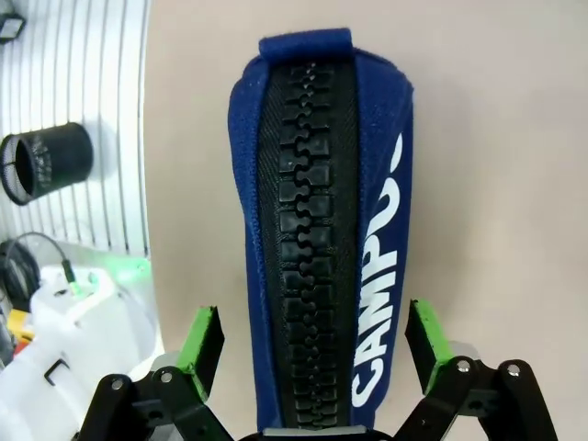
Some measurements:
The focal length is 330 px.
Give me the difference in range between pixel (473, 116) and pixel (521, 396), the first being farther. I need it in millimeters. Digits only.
73
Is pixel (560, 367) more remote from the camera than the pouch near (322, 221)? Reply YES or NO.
YES
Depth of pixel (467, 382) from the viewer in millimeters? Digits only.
82
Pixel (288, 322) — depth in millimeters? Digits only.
96
